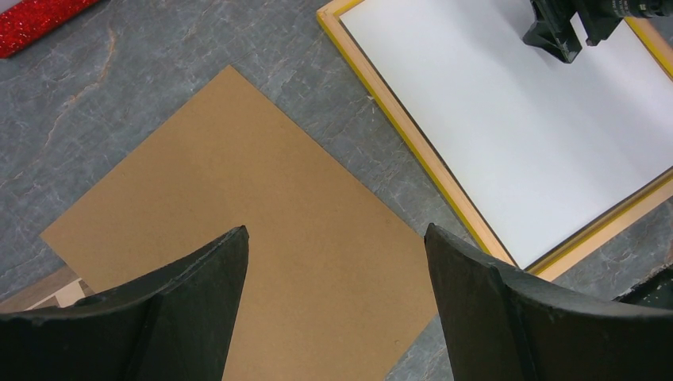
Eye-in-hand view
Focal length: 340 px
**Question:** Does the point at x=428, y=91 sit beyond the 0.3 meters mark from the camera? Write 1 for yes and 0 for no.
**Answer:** 1

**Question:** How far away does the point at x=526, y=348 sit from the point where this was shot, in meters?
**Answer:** Approx. 0.071 meters

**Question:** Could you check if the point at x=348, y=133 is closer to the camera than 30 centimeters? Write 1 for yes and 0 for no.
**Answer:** 0

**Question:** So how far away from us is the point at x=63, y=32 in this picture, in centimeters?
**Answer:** Approx. 46.4 centimeters

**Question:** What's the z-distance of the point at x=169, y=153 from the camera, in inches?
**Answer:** Approx. 16.9 inches

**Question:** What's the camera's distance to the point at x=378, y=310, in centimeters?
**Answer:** Approx. 40.7 centimeters

